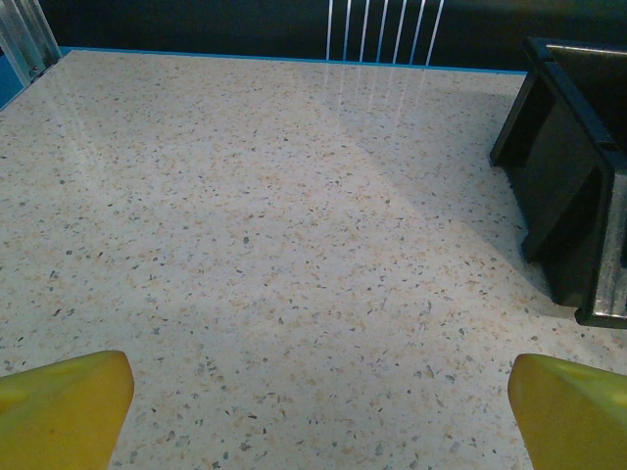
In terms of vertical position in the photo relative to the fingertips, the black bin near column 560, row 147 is further up.
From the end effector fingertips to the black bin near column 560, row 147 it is 18 centimeters.
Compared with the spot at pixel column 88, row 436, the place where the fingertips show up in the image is higher.
